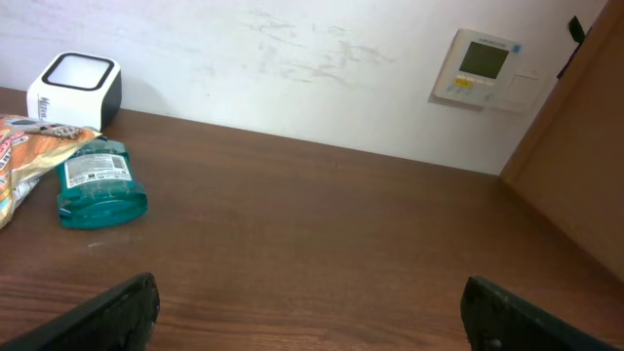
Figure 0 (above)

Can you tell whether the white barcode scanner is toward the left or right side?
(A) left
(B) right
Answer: A
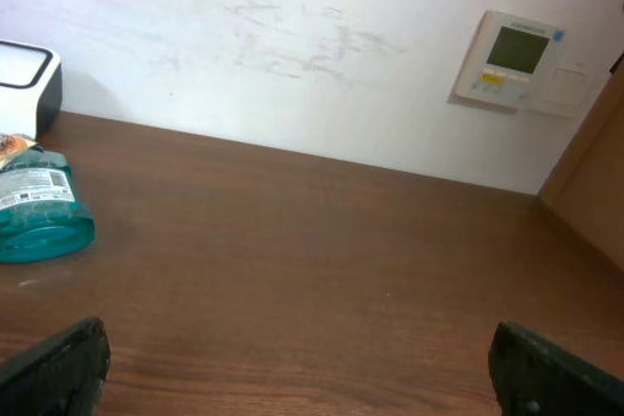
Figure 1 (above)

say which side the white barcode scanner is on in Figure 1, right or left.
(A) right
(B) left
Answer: B
